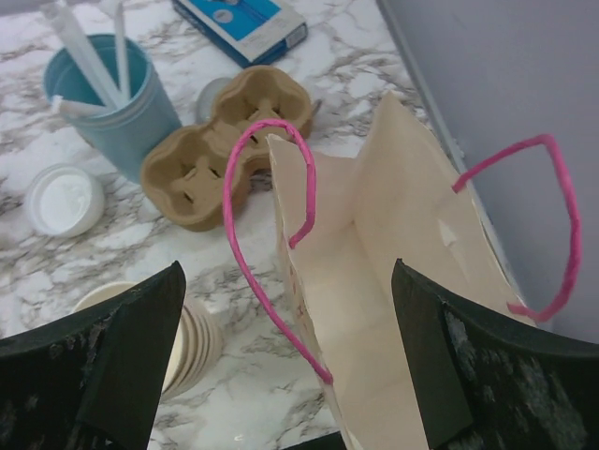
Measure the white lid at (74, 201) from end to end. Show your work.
Physical size ≈ 9.6 cm
Opposite edges: (26, 197), (103, 204)
Size in pixels = sqrt((103 - 26)^2 + (204 - 197)^2) = 77 px
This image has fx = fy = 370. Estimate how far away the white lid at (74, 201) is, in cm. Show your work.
Depth = focal length * physical size / size in pixels = 370 * 9.6 / 77 = 46.1 cm
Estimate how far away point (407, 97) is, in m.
0.545
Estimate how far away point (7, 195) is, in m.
0.488
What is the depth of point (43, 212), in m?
0.454
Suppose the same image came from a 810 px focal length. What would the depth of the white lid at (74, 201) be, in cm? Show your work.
Depth = focal length * physical size / size in pixels = 810 * 9.6 / 77 = 101.0 cm
